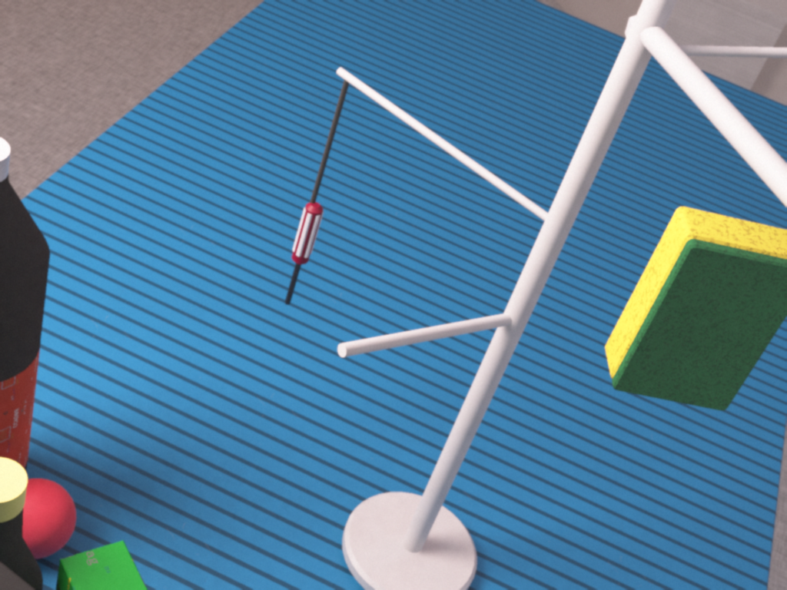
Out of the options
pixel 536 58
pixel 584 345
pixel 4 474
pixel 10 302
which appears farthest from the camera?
pixel 536 58

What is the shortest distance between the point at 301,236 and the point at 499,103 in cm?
74.6

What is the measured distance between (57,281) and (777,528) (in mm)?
1809

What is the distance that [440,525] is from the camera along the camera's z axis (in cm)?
95.8

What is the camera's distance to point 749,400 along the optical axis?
1.214m

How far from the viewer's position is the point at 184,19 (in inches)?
130.91

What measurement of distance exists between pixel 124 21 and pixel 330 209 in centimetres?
218.0

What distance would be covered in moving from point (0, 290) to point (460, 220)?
68.8 cm

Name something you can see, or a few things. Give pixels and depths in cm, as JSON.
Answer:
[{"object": "sponge", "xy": [702, 310], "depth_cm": 53.0}, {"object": "screwdriver", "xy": [304, 241], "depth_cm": 86.0}]

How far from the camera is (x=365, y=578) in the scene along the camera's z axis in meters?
0.900

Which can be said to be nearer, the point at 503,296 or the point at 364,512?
the point at 364,512

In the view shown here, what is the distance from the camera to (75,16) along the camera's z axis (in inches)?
125.23

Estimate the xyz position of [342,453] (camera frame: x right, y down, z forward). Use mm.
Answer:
(-44, 136, 1006)

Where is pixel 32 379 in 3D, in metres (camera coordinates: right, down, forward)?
(-0.245, 0.058, 0.796)

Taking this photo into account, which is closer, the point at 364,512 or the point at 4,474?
the point at 4,474

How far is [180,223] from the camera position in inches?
46.44

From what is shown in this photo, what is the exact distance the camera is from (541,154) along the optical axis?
4.834 feet

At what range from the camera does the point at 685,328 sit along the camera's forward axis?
53.7 cm
